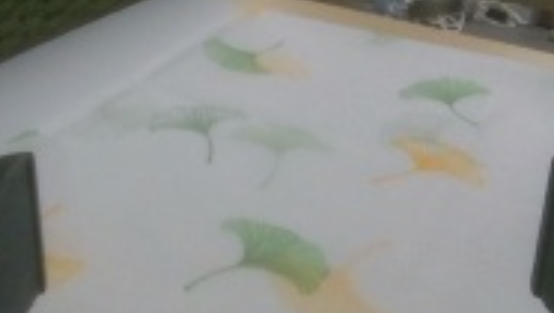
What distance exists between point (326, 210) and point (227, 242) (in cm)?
5.3

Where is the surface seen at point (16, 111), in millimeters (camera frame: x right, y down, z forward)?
(-153, -26, 368)

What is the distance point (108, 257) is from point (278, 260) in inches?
2.81

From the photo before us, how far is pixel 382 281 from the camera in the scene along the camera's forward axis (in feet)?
0.875

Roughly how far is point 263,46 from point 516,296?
0.264 metres

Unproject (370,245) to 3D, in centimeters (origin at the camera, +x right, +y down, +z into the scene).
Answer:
(4.0, 3.9, 28.6)

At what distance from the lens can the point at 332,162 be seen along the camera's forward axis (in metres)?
0.342

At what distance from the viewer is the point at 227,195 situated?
0.312 meters

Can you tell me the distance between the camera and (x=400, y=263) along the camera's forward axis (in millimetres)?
277

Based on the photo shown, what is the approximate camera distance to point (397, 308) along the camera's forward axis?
25.4cm

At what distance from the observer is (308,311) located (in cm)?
24.9

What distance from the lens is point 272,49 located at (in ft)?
1.519

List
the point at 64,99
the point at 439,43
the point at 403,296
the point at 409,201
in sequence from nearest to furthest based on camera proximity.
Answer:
the point at 403,296
the point at 409,201
the point at 64,99
the point at 439,43

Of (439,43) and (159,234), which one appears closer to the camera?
(159,234)

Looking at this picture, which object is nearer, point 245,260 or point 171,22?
point 245,260

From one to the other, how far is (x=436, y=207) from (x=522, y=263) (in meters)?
0.048

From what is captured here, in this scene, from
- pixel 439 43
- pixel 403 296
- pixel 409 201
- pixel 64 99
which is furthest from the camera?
pixel 439 43

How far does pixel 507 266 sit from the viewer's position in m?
0.279

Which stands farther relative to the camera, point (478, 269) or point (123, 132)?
point (123, 132)

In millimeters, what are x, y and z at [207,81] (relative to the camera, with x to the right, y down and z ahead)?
(-46, -48, 413)

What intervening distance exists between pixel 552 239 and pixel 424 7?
2.387 metres

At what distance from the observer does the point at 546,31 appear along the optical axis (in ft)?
7.487

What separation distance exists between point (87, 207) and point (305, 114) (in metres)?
0.144
